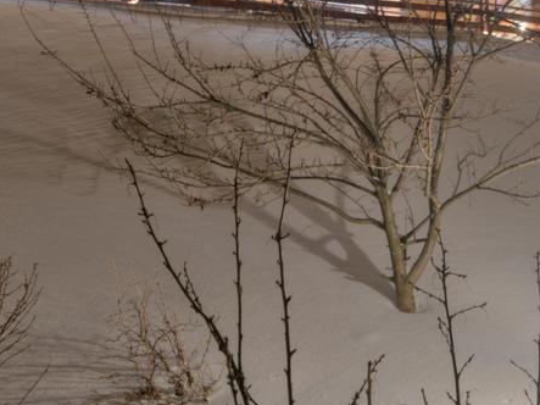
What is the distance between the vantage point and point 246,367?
6028 mm

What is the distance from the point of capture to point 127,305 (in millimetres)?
6507

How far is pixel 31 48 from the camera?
1244cm

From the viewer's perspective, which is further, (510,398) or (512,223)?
(512,223)

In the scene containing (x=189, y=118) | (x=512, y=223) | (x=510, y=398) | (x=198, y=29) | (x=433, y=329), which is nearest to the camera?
(x=510, y=398)

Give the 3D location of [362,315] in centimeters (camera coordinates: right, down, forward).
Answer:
(83, 96, 652)

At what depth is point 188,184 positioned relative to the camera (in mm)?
8412

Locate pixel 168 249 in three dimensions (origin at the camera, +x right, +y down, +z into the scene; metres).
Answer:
(-0.89, 0.41, 7.43)

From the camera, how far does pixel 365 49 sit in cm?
1323

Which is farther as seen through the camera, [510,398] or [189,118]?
[189,118]

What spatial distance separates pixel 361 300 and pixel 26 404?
270cm

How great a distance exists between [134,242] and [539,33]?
14.2 ft

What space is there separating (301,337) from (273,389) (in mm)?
659

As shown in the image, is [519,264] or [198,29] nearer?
[519,264]

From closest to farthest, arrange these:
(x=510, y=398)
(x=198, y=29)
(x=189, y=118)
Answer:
(x=510, y=398), (x=189, y=118), (x=198, y=29)

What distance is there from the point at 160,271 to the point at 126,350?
1.09m

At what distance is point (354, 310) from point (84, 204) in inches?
124

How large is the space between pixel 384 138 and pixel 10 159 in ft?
14.8

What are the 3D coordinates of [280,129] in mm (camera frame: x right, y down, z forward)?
(176, -947, 9628)

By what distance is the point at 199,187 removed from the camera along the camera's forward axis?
27.9 feet

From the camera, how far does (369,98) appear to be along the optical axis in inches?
405

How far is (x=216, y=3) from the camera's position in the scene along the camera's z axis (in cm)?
1430

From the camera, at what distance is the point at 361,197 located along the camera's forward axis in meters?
8.85
